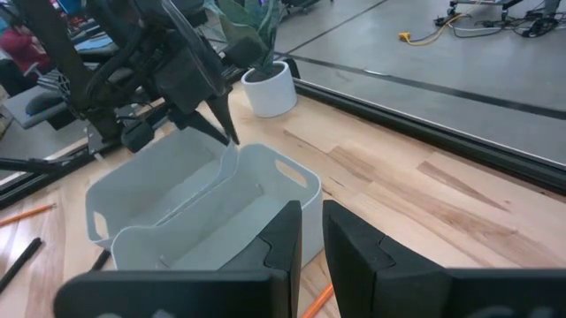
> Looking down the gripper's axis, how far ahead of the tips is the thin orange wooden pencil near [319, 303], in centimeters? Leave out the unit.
10.8
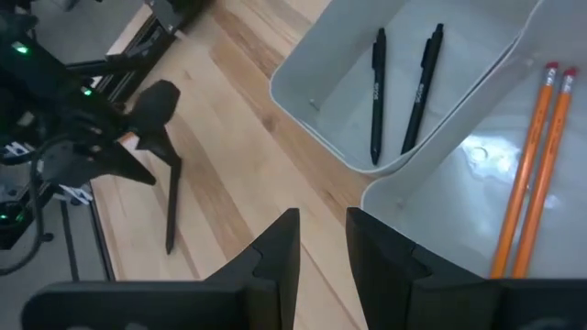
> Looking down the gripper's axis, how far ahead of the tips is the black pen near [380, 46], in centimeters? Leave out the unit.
23.2
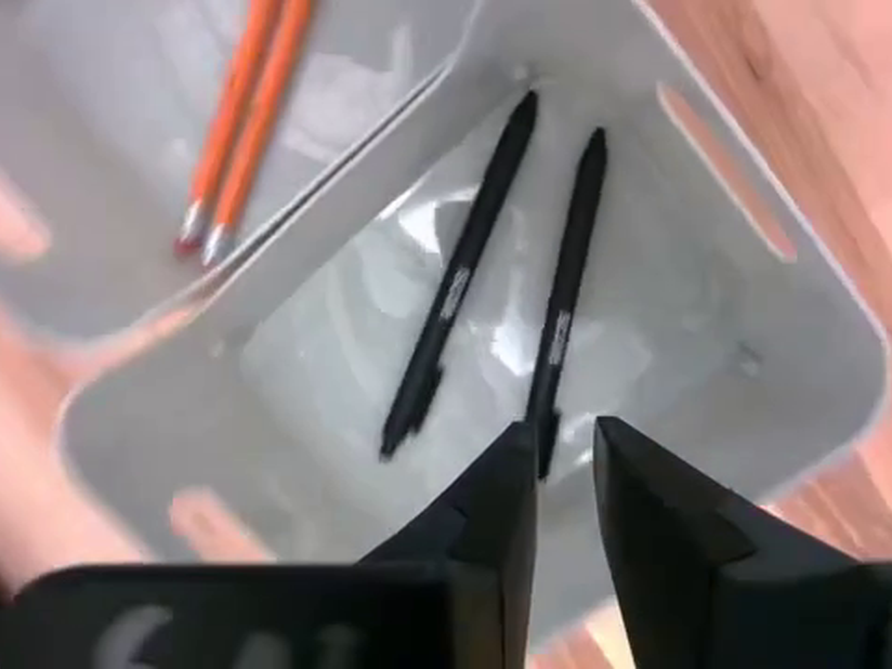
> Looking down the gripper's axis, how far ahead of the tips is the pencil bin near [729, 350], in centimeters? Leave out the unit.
11.0
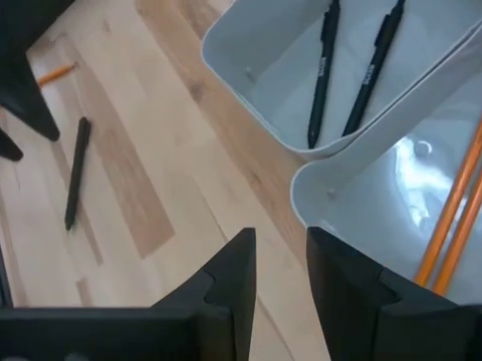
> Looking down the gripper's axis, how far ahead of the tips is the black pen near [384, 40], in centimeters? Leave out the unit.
19.5
